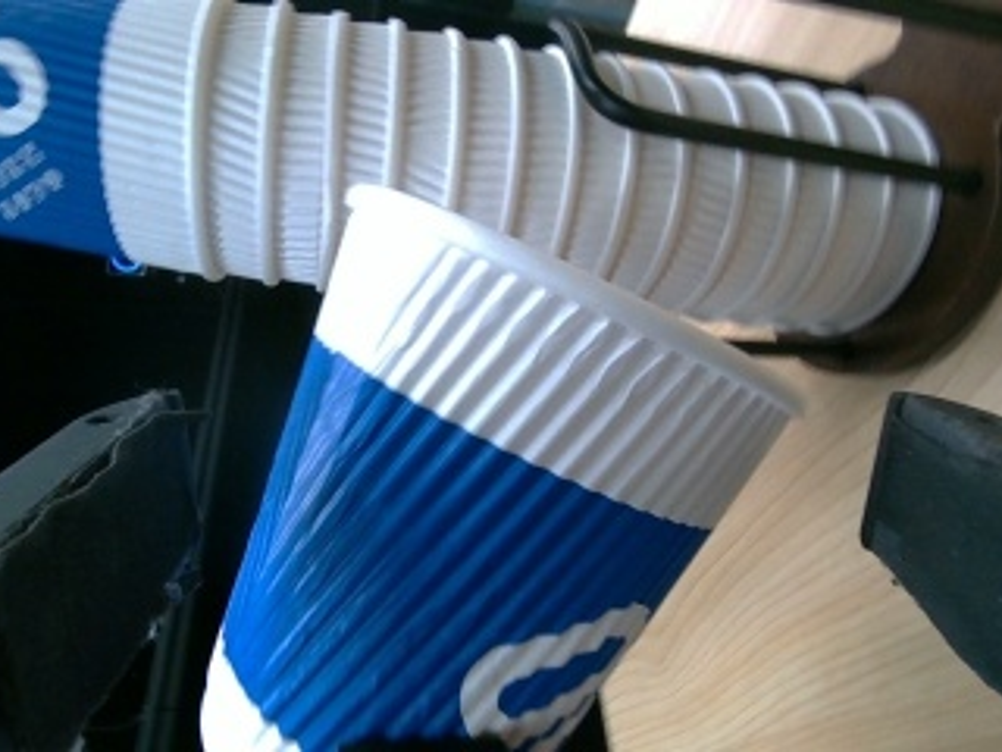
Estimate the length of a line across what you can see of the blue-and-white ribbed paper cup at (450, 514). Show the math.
Physical size ≈ 6.0 cm
Endpoints: (276, 463), (676, 581)
Apparent size = √((676 − 276)² + (581 − 463)²) = 417 px
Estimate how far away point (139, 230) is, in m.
0.175
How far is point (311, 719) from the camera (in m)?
0.090
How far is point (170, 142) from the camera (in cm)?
16.1
